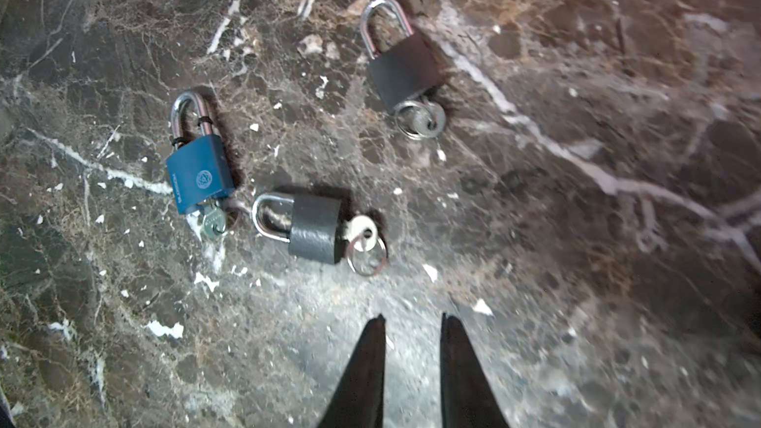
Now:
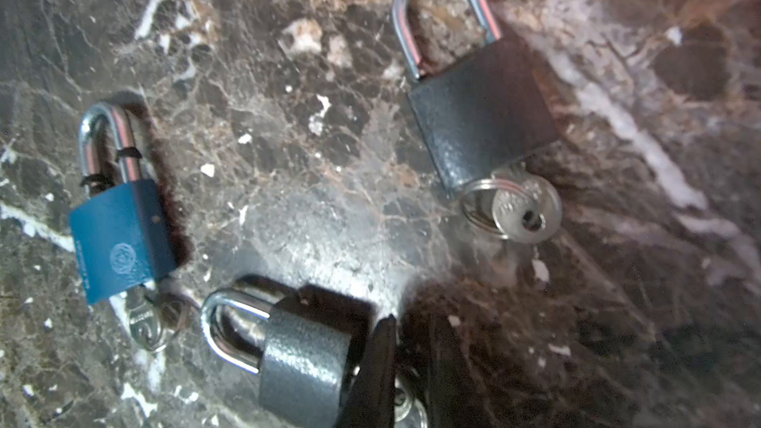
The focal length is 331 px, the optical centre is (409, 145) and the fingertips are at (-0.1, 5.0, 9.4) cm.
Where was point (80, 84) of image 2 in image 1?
[169, 85]
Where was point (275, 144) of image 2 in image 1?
[296, 106]
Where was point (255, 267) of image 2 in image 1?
[284, 181]
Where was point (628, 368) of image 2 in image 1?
[485, 198]
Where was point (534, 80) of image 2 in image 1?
[433, 56]
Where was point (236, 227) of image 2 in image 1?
[272, 159]
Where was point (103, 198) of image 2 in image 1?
[189, 146]
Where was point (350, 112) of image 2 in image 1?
[339, 84]
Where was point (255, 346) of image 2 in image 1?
[284, 229]
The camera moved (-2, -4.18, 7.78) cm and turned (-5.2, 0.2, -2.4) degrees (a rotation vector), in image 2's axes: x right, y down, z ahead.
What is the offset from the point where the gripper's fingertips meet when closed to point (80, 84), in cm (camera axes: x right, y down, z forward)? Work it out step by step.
In image 1: (169, 85)
Lens distortion: small
Corrected for the turn = (169, 85) rotated by (5.2, -0.2, 2.4) degrees = (165, 43)
Shift in x = 165 − 80 = 85 px
Pixels from centre = 165 − 409 = -244 px
Depth = (focal length × move right − pixels from centre × move ahead) / shift = (331 × (-2) − (-244) × 7.78) / 85 = (-662 − (-1898.32)) / 85 = 1236.32 / 85 = 14.5 cm
Right of the camera = (x − centre x) × depth / focal length = (80 − 409) × 14.5 / 331 = -14.4 cm
Down from the camera = (y − centre y) × depth / focal length = (84 − 145) × 14.5 / 331 = -2.7 cm
Offset = (right, down, depth) − fingertips = (-14.4, -2.7, 14.5) − (-0.1, 5.0, 9.4) = (-14.3, -7.7, 5.1) cm
Is that point where the fingertips would close? no
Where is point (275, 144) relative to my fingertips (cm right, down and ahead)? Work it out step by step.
In image 1: (296, 106)
Lens distortion: small
Corrected for the turn = (296, 106) rotated by (5.2, -0.2, 2.4) degrees = (295, 70)
Shift in y = 70 − 144 = -74 px
Pixels from centre = 70 − 145 = -75 px
Depth = (focal length × move down − pixels from centre × move ahead) / shift = (331 × (-4.18) − (-75) × 7.78) / (-74) = (-1383.58 − (-583.5)) / (-74) = -800.08 / (-74) = 10.8 cm
Right of the camera = (x − centre x) × depth / focal length = (275 − 409) × 10.8 / 331 = -4.4 cm
Down from the camera = (y − centre y) × depth / focal length = (144 − 145) × 10.8 / 331 = 0.0 cm
Offset = (right, down, depth) − fingertips = (-4.4, 0.0, 10.8) − (-0.1, 5.0, 9.4) = (-4.3, -5.0, 1.4) cm
Is that point where the fingertips would close? no
